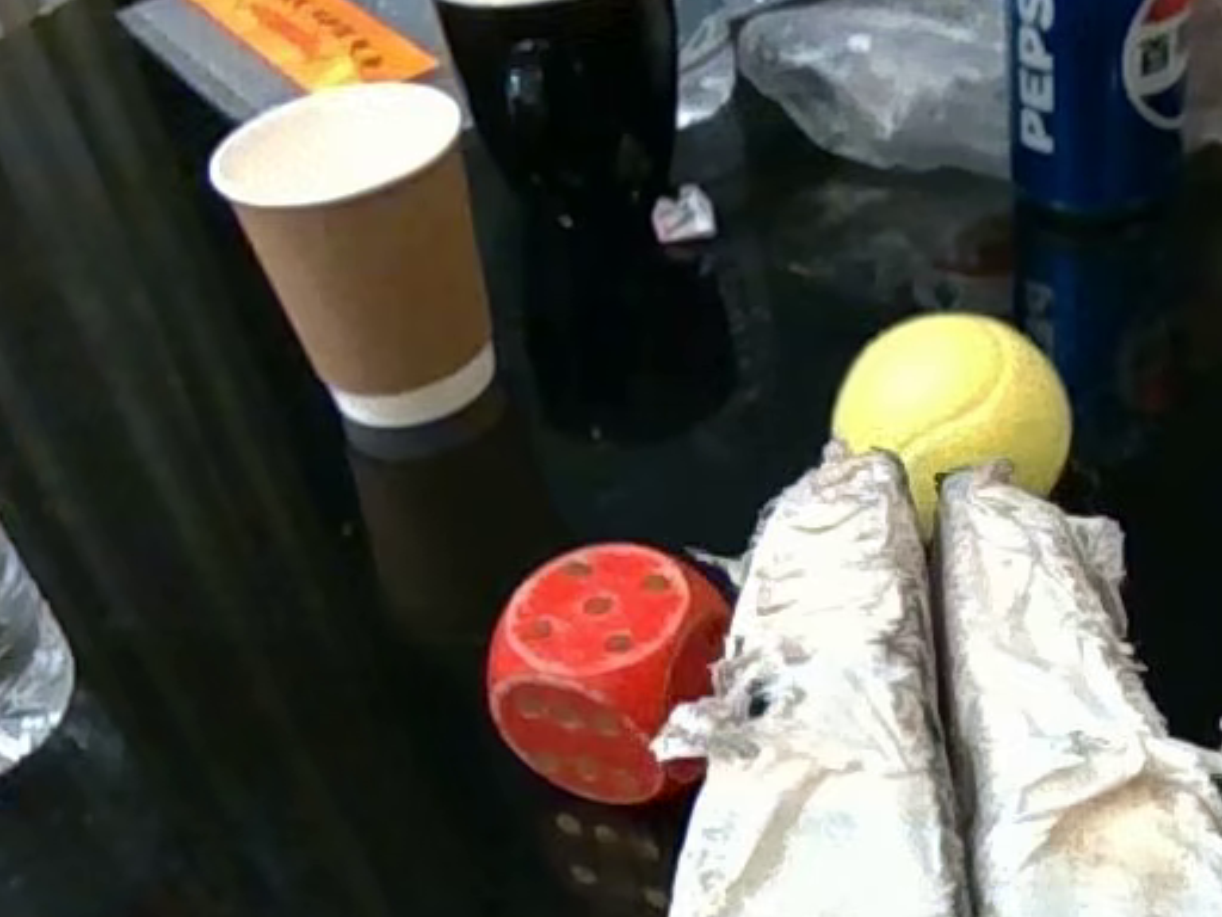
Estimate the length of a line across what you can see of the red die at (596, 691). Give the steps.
Actual size ≈ 6.5 cm
Opposite edges: (576, 796), (626, 543)
Size in the image = sqrt((626 - 576)^2 + (796 - 543)^2) = 258 px
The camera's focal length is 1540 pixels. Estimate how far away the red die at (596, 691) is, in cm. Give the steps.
Distance from the camera = focal length * actual size / size in the image = 1540 * 6.5 / 258 = 38.8 cm
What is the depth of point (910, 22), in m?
0.611
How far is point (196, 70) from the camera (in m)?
0.794
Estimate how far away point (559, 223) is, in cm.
61.8
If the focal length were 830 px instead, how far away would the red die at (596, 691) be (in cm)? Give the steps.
Distance from the camera = focal length * actual size / size in the image = 830 * 6.5 / 258 = 20.9 cm
